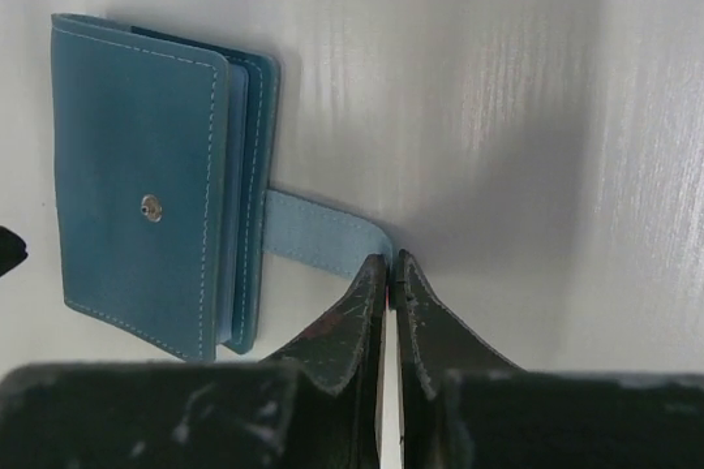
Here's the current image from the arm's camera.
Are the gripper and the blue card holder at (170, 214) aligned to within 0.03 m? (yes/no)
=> No.
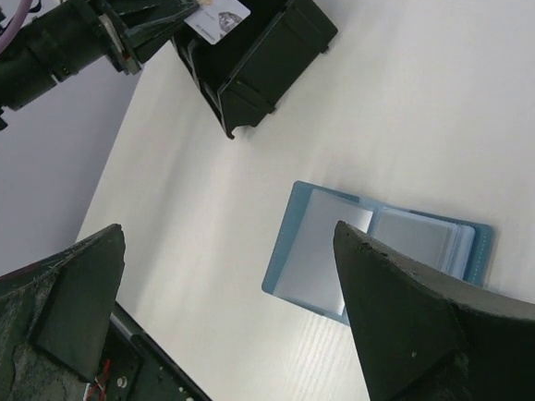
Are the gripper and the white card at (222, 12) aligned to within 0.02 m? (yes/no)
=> No.
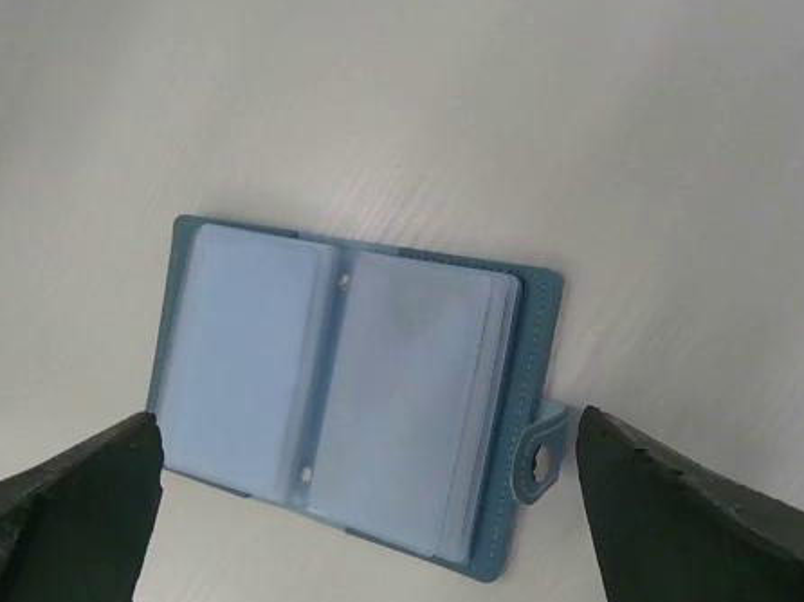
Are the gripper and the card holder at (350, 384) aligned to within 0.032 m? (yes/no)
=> No.
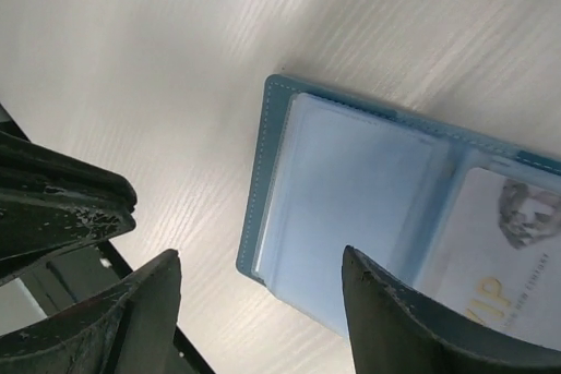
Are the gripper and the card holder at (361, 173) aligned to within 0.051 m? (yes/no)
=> Yes.
